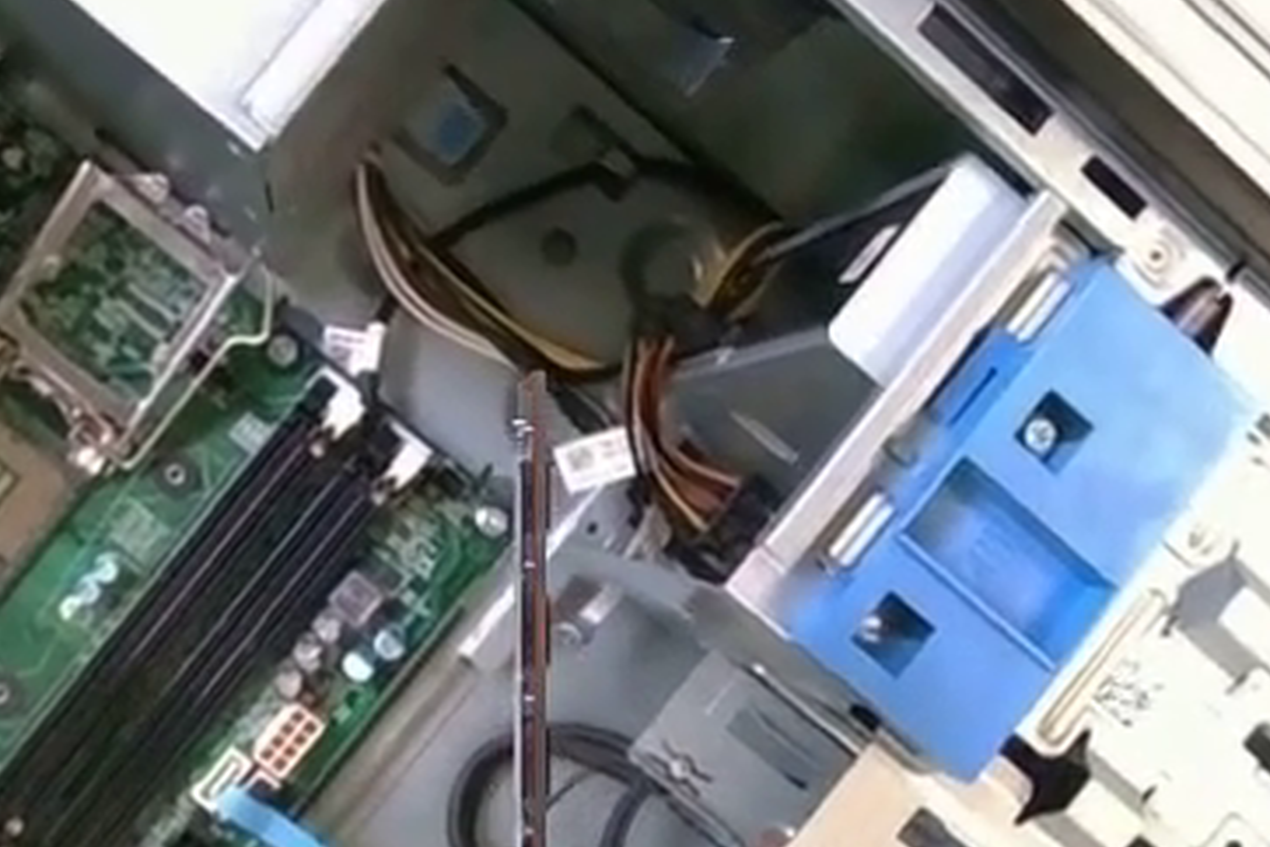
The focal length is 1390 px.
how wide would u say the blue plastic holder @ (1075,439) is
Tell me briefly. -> Looks like 43 mm.
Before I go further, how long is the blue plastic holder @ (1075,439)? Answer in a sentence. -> It measures roughly 82 mm.
